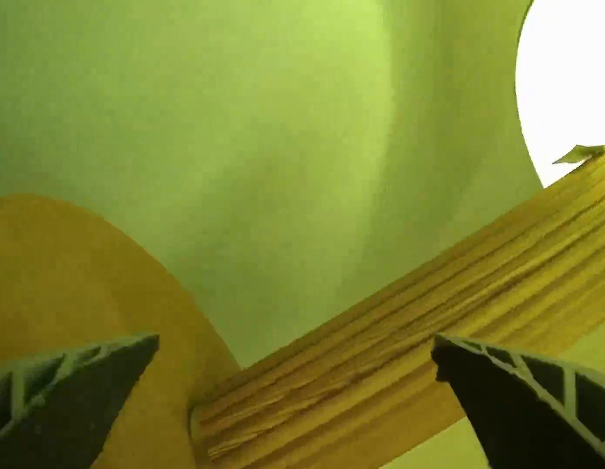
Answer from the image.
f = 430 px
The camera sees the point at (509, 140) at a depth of 33 in.
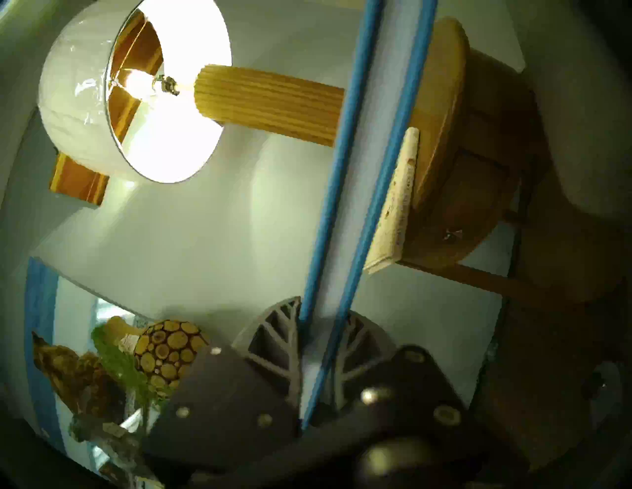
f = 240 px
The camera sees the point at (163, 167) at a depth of 24 in.
